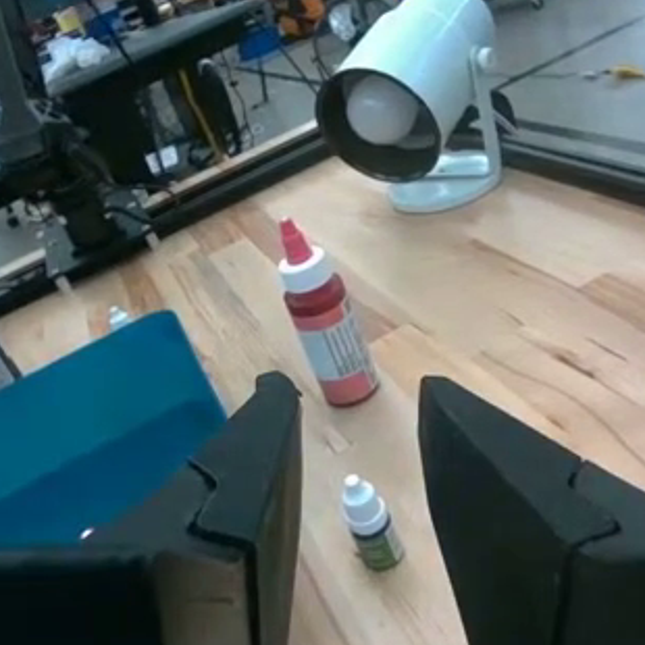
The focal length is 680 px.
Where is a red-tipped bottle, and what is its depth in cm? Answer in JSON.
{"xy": [319, 302], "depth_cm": 36.9}
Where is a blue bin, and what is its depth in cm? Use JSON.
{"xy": [46, 458], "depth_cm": 44.8}
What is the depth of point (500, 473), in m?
0.073
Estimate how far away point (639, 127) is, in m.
2.660
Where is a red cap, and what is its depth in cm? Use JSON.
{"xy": [290, 236], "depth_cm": 36.6}
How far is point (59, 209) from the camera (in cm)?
72.8
